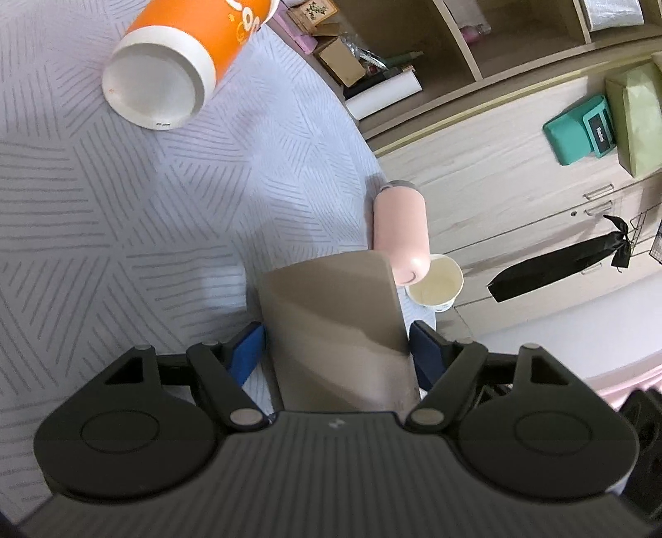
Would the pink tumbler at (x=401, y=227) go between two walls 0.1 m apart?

Yes.

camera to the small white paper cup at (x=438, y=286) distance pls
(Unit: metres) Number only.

0.375

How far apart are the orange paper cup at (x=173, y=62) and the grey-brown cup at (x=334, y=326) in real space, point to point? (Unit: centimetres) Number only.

13.7

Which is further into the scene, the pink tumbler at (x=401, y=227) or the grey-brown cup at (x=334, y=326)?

pink tumbler

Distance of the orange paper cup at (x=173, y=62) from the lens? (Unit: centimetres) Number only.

10.3

